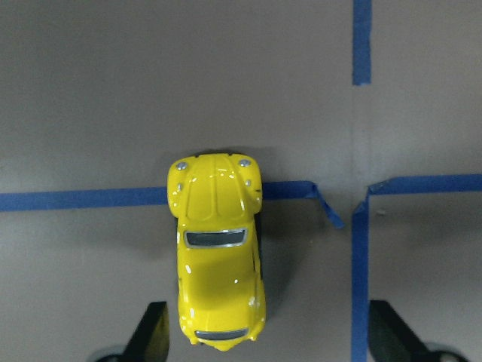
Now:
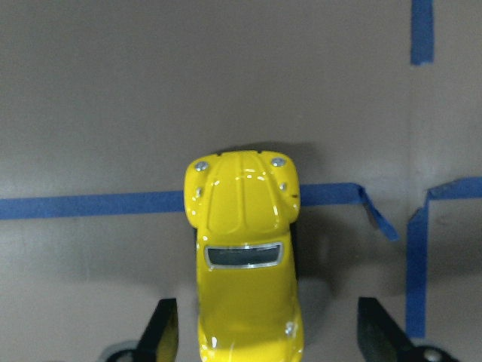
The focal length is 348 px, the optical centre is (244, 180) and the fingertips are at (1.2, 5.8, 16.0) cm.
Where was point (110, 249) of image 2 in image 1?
[103, 236]
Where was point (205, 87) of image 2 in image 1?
[185, 99]
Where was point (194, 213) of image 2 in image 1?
[175, 205]
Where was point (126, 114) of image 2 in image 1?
[118, 121]
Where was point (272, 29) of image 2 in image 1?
[240, 51]
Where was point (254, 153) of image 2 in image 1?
[225, 155]
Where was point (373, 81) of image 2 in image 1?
[323, 97]
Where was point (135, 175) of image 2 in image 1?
[125, 173]
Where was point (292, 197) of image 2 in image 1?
[256, 192]
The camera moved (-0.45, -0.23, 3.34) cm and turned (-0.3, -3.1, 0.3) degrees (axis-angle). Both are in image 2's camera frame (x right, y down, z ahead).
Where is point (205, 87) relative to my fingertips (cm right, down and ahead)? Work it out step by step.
In image 1: (185, 99)
Lens distortion: small, but the shift is too small to rely on once the turn is undone
Depth by eye ≈ 15.9 cm
Right of the camera = (x − centre x) × depth ÷ focal length = (205 − 244) × 15.9 ÷ 348 = -1.8 cm
Down from the camera = (y − centre y) × depth ÷ focal length = (87 − 180) × 15.9 ÷ 348 = -4.2 cm
Offset = (right, down, depth) − fingertips = (-1.8, -4.2, 15.9) − (1.2, 5.8, 16.0) = (-3.0, -10.0, -0.1) cm
Between the fingers? no
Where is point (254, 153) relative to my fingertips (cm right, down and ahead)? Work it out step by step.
In image 1: (225, 155)
Lens distortion: small
With the camera's turn undone = (225, 155) rotated by (0.3, 3.1, -0.3) degrees = (244, 153)
Disparity in x = 244 − 254 = -10 px
Pixels from centre = 244 − 244 = 0 px
Depth = (focal length × move right − pixels from centre × move ahead) ÷ disparity = (348 × (-0.45) − 0 × 3.34) ÷ (-10) = (-156.6 − 0) ÷ (-10) = -156.6 ÷ (-10) = 15.7 cm
Right of the camera = (x − centre x) × depth ÷ focal length = (254 − 244) × 15.7 ÷ 348 = 0.5 cm
Down from the camera = (y − centre y) × depth ÷ focal length = (153 − 180) × 15.7 ÷ 348 = -1.2 cm
Offset = (right, down, depth) − fingertips = (0.5, -1.2, 15.7) − (1.2, 5.8, 16.0) = (-0.7, -7.0, -0.3) cm
Between the fingers? no
